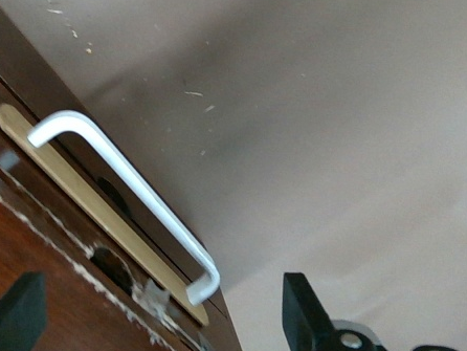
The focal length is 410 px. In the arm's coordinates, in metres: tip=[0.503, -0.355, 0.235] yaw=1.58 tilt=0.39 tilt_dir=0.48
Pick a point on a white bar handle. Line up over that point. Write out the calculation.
White bar handle: pixel (136, 180)
Where the gripper would land: (144, 182)
Error right in the image ~ -0.005 m
Error up in the image ~ 0.002 m
Image right, in the arm's axes = (cos(yaw), sin(yaw)) = (cos(1.58), sin(1.58)) = (-0.009, 1.000)
Image up, in the arm's axes = (-sin(yaw), cos(yaw)) = (-1.000, -0.009)
Move = error right * image right + error up * image up = -0.005 * (-0.009, 1.000) + 0.002 * (-1.000, -0.009) = (-0.002, -0.005) m
Goal = tip + move = (0.503, -0.355) + (-0.002, -0.005) = (0.501, -0.360) m
Length of the move = sqrt((-0.002)**2 + (-0.005)**2) = 0.005 m
Lined up before moving (within 0.02 m)? 0.005 < 0.02, so yes
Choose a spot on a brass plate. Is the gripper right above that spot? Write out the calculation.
Brass plate: pixel (76, 183)
Where the gripper would land: (144, 182)
Error right in the image ~ -0.040 m
Error up in the image ~ 0.001 m
Image right, in the arm's axes = (cos(yaw), sin(yaw)) = (cos(1.58), sin(1.58)) = (-0.009, 1.000)
Image up, in the arm's axes = (-sin(yaw), cos(yaw)) = (-1.000, -0.009)
Move = error right * image right + error up * image up = -0.040 * (-0.009, 1.000) + 0.001 * (-1.000, -0.009) = (-0.001, -0.040) m
Goal = tip + move = (0.503, -0.355) + (-0.001, -0.040) = (0.502, -0.395) m
Length of the move = sqrt((-0.001)**2 + (-0.040)**2) = 0.040 m
Lined up (within 0.02 m)? 0.040 >= 0.02, so no
